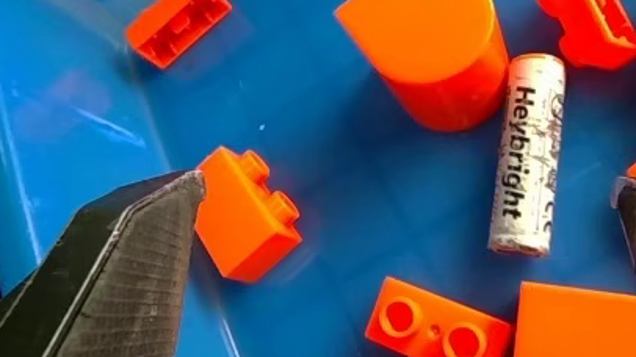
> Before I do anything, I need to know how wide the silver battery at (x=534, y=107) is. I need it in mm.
Roughly 13mm
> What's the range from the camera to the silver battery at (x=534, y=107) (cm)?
Roughly 14cm
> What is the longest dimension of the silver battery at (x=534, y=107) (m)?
Roughly 0.05m
